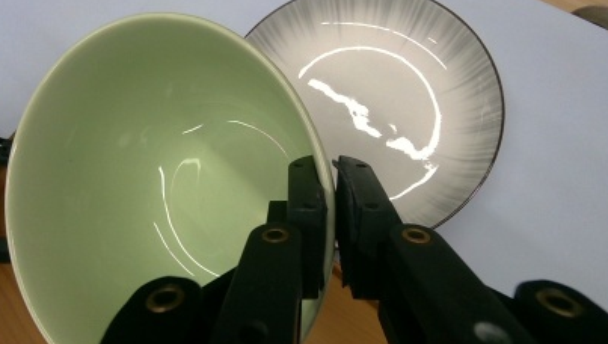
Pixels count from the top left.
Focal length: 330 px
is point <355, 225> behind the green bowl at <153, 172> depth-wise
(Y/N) N
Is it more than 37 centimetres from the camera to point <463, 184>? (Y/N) N
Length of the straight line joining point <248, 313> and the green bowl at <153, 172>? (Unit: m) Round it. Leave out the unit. 0.12
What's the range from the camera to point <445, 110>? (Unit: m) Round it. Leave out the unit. 0.22
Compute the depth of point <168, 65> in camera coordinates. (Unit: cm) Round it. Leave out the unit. 11
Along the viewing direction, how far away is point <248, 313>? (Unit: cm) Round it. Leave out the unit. 5
